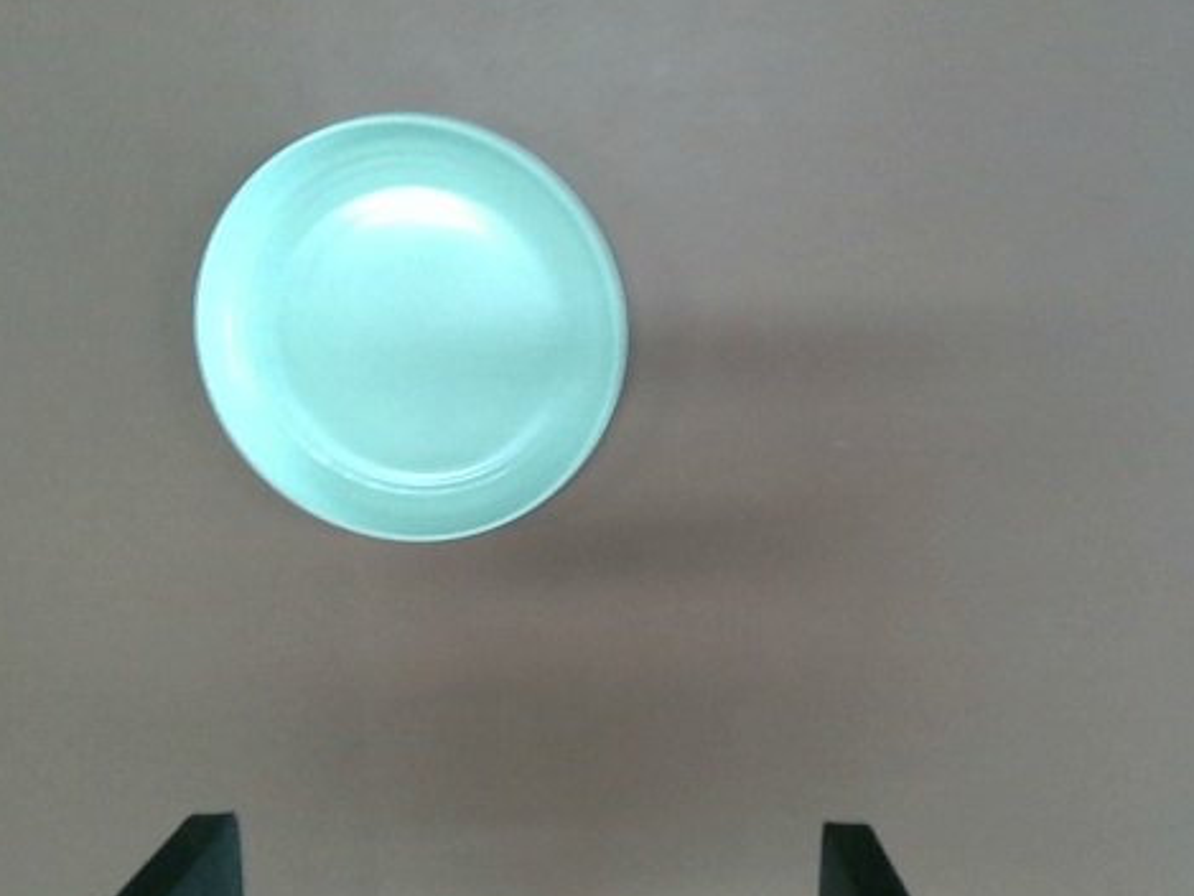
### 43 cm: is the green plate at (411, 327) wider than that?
no

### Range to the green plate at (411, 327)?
47.7 cm

